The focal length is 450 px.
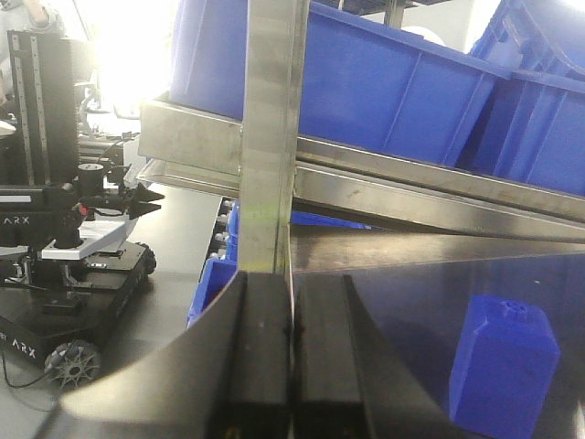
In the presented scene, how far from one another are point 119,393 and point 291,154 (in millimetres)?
446

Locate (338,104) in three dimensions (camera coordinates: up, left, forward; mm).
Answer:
(126, -79, 609)

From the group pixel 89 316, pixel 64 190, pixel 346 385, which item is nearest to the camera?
pixel 346 385

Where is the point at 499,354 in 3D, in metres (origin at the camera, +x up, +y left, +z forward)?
(-0.085, -0.119, 0.246)

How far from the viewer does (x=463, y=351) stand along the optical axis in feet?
0.868

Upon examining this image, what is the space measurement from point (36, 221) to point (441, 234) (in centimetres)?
89.2

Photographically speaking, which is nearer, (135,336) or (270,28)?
(270,28)

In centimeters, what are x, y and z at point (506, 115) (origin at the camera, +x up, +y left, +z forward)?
(11.3, -31.2, 62.7)

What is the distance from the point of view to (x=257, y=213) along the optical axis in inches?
20.51

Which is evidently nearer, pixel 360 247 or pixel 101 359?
pixel 360 247

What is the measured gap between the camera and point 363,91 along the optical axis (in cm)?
60.7

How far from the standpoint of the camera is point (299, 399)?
0.074 metres

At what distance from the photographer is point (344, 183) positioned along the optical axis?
532 mm

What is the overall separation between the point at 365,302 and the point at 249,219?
0.574 feet

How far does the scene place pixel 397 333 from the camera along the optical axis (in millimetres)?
357

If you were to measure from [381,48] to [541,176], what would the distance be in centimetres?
28.8

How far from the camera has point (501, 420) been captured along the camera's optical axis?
0.839 feet

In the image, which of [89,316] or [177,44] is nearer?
[177,44]

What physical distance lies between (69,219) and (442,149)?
826 mm

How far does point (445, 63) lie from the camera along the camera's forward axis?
0.612 meters

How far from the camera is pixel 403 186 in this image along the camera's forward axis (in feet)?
1.837

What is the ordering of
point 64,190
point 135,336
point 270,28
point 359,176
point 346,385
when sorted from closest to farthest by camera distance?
point 346,385 < point 270,28 < point 359,176 < point 64,190 < point 135,336

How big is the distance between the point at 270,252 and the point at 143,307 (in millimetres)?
989
